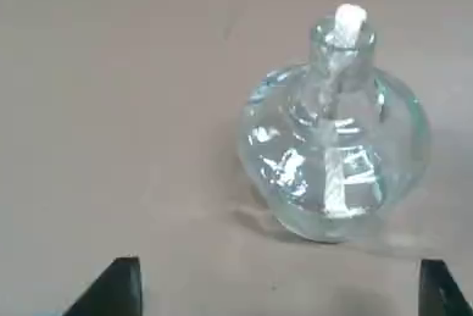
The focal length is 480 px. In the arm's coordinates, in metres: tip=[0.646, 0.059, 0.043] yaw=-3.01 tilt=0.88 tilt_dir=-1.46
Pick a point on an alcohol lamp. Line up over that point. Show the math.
Alcohol lamp: pixel (335, 142)
Spot straight below the gripper: (285, 313)
Offset right in the picture ~ 0.018 m
Offset up in the picture ~ 0.049 m
Picture right, in the arm's axes = (cos(yaw), sin(yaw)) = (cos(-3.01), sin(-3.01)) = (-0.991, -0.131)
Picture up, in the arm's axes = (-sin(yaw), cos(yaw)) = (0.131, -0.991)
Move = offset right * picture right + offset up * picture up = 0.018 * (-0.991, -0.131) + 0.049 * (0.131, -0.991) = (-0.011, -0.051) m
Target = tip + move = (0.646, 0.059) + (-0.011, -0.051) = (0.635, 0.008) m
Length of the move = sqrt((-0.011)**2 + (-0.051)**2) = 0.052 m
Lined up already (within 0.02 m)? 0.052 >= 0.02, so no
